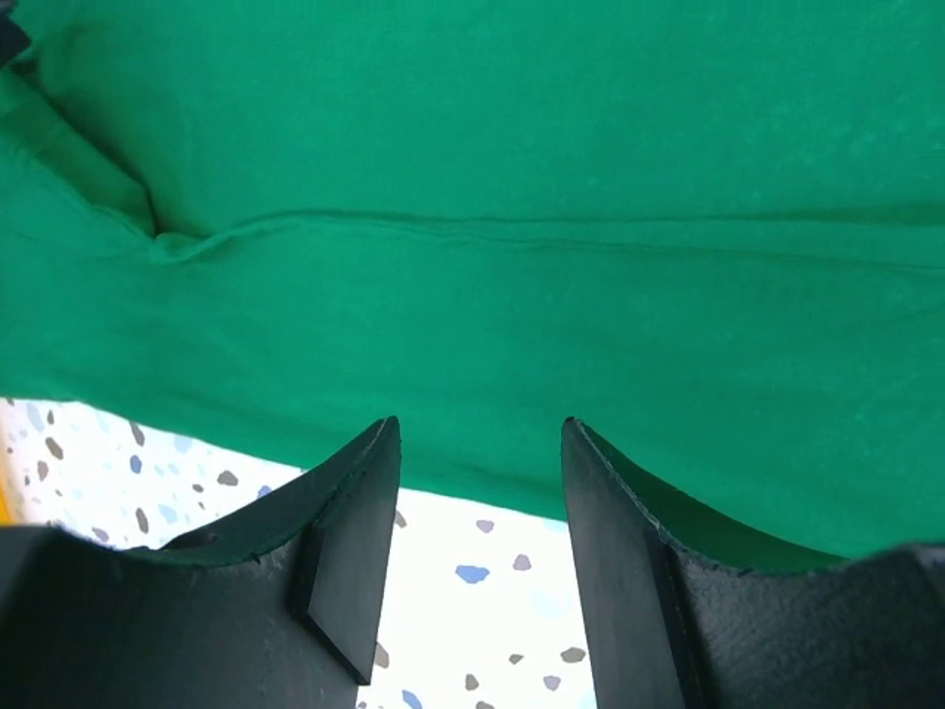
Looking down the gripper's axis, how far ahead of the tips is the green cloth at x=297, y=220?
Answer: 14.4 cm
Compared with the jaws, is the green cloth at x=297, y=220 on the left or the right?
Answer: left
